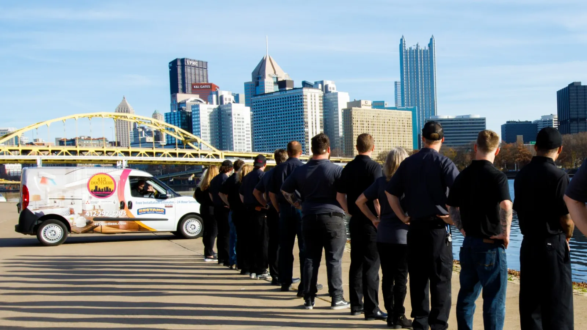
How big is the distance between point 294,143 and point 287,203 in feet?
2.51

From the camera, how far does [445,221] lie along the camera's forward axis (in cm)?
482

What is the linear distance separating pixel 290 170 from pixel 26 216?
7.89 metres

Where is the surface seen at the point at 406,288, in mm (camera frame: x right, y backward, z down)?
(1039, -5449, 1133)

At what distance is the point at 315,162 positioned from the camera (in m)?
6.34

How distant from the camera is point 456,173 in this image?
4789 millimetres

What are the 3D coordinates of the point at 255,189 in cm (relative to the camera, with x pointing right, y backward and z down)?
(-49, -767, 32)

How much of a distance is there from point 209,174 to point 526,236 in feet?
22.0

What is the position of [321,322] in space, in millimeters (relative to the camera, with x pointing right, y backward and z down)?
(267, -5625, 1494)

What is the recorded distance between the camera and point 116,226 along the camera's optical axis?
13.1 meters

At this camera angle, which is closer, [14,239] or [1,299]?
[1,299]

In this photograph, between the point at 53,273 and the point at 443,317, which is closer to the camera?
the point at 443,317

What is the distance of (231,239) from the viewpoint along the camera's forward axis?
30.3 ft

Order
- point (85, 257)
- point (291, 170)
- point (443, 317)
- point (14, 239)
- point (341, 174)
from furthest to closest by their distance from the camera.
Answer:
point (14, 239) → point (85, 257) → point (291, 170) → point (341, 174) → point (443, 317)

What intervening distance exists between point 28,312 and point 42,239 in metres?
6.84

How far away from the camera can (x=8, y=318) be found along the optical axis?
620 cm

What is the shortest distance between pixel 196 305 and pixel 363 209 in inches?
90.3

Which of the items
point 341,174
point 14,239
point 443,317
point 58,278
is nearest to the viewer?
point 443,317

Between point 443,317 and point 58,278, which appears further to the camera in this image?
point 58,278

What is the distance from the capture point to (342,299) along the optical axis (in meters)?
6.26

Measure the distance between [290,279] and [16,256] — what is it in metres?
6.79

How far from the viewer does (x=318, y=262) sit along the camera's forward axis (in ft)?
20.7

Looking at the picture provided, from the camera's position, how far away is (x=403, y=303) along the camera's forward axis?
225 inches
